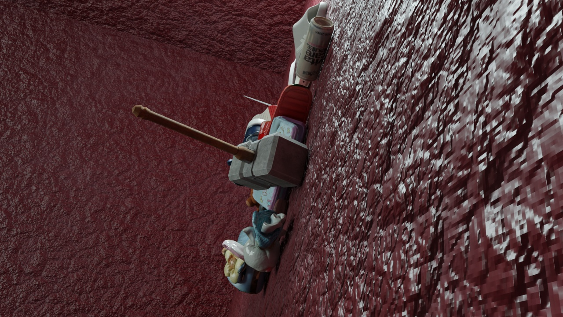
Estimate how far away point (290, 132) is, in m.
0.886
